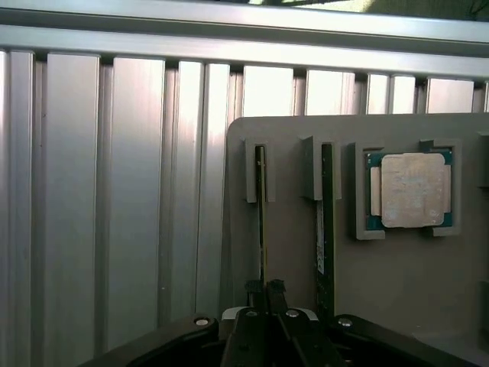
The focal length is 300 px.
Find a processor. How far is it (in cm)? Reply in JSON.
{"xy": [412, 190], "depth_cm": 17.5}
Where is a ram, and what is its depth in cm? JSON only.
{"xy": [261, 207], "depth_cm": 16.1}
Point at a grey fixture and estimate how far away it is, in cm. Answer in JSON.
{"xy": [397, 284], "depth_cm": 19.1}
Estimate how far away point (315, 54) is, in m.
0.190
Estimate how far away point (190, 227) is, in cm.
19.0
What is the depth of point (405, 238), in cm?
18.9
